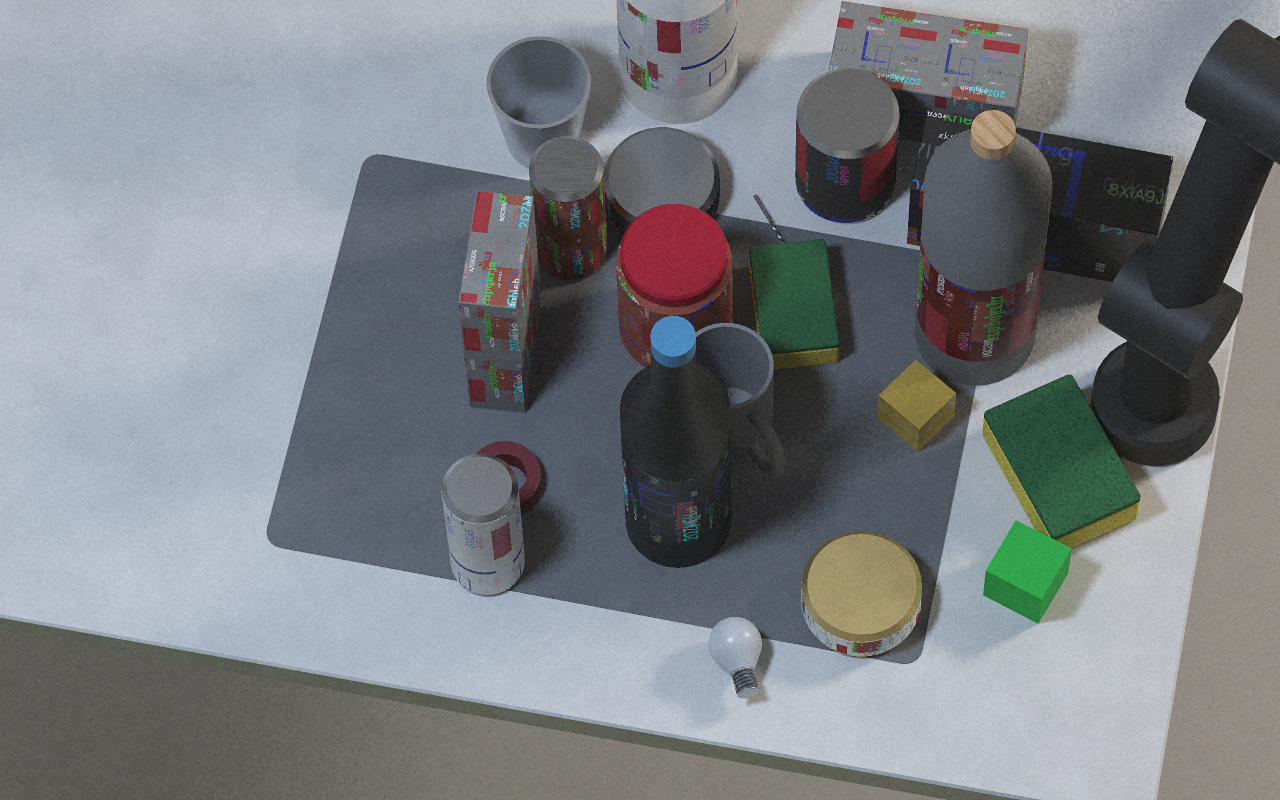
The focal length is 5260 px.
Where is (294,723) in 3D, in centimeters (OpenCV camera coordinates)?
(-30.5, 28.5, 463.9)

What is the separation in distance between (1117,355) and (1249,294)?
3.432 ft

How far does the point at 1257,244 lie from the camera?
15.821 ft

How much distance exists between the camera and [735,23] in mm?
3834

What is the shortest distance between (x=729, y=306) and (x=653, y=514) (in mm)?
184

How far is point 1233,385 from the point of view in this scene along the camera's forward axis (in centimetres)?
476.2

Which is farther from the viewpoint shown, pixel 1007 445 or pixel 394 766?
pixel 394 766

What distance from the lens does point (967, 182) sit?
3.576 m

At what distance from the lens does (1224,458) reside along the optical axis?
4.732 metres

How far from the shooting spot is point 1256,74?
3471 millimetres

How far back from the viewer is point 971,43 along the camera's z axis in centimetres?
384.2

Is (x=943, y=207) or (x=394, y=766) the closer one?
(x=943, y=207)

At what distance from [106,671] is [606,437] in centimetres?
99.9

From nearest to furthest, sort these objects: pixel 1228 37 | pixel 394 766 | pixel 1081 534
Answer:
pixel 1228 37 < pixel 1081 534 < pixel 394 766

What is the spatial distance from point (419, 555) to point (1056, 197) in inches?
20.62

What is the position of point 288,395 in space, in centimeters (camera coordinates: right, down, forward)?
(-25.5, -0.3, 381.6)

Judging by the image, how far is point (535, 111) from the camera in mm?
3907
